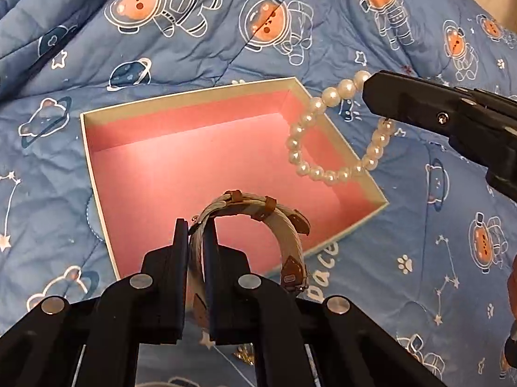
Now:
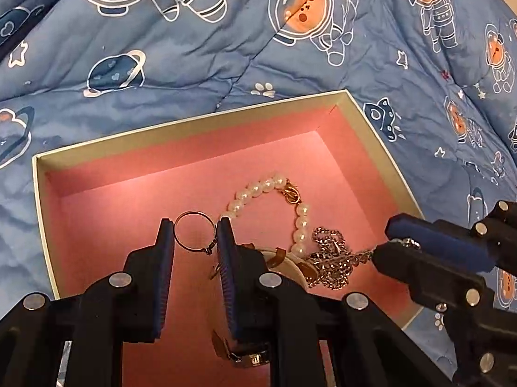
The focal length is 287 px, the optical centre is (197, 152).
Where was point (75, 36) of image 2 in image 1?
[102, 47]
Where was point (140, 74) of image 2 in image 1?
[147, 75]
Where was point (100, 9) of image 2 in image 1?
[119, 29]
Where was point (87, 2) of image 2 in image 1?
[110, 24]
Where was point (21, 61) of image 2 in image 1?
[61, 64]
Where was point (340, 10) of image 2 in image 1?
[297, 22]
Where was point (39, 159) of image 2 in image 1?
[85, 115]
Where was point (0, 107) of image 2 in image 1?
[44, 97]
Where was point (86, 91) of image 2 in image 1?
[109, 87]
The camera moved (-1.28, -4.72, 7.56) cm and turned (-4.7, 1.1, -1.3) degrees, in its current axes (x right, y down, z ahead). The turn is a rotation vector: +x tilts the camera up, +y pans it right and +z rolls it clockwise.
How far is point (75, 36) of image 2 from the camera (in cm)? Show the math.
Match in image 1: (102, 47)
Lens distortion: too large to triangulate
Depth by eye ≈ 17.4 cm
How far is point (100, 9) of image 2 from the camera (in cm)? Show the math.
Match in image 1: (119, 29)
Lens distortion: too large to triangulate
Depth by eye ≈ 16.6 cm
